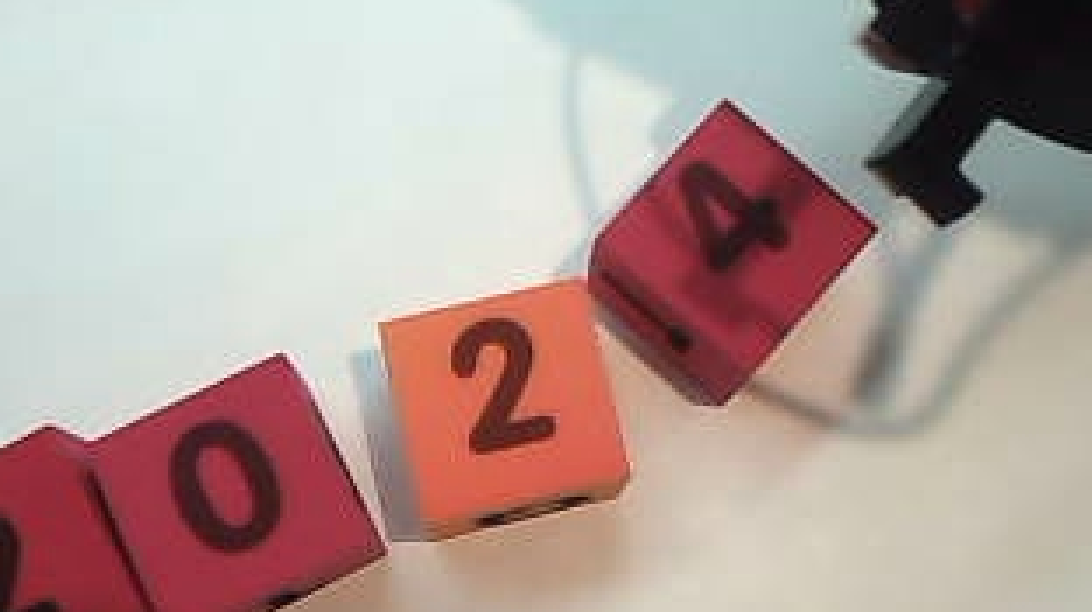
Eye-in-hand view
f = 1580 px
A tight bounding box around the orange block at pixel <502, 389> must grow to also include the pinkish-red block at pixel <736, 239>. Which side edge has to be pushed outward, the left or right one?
right

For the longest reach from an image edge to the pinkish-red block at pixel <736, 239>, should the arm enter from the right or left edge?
left

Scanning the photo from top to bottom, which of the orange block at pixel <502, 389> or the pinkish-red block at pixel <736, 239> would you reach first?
the pinkish-red block

